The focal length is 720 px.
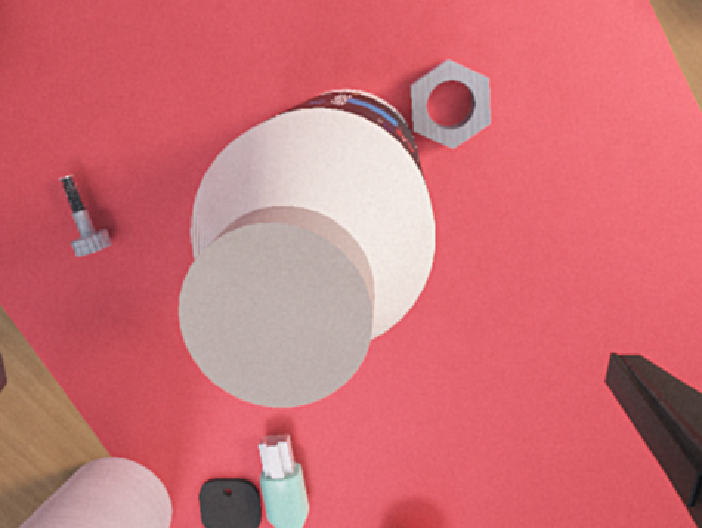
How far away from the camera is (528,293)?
276 millimetres

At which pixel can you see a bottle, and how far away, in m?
(299, 265), 0.107 m

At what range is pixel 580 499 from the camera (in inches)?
11.75

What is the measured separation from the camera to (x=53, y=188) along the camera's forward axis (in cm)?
27.5

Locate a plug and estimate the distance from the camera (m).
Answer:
(283, 484), 0.289 m

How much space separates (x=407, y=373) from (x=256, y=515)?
0.304 feet

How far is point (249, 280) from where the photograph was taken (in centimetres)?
10.8

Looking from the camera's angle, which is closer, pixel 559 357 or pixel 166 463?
pixel 559 357

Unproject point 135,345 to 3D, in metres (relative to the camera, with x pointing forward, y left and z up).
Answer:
(0.291, 0.089, -0.034)

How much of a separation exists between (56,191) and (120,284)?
0.143 feet

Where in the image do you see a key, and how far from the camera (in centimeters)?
[229,508], 30.7 centimeters

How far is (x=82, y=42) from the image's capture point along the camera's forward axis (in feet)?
0.85

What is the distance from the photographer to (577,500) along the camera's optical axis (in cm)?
29.9

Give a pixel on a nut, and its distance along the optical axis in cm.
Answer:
[473,116], 24.5 cm

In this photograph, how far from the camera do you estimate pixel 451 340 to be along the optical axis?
0.927ft

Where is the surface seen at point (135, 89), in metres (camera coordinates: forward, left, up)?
(0.263, 0.080, 0.064)

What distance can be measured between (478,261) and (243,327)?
0.577 ft

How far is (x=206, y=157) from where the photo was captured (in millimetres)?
268

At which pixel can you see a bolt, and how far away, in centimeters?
(83, 222), 26.8 centimeters

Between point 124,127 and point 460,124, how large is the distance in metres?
0.12
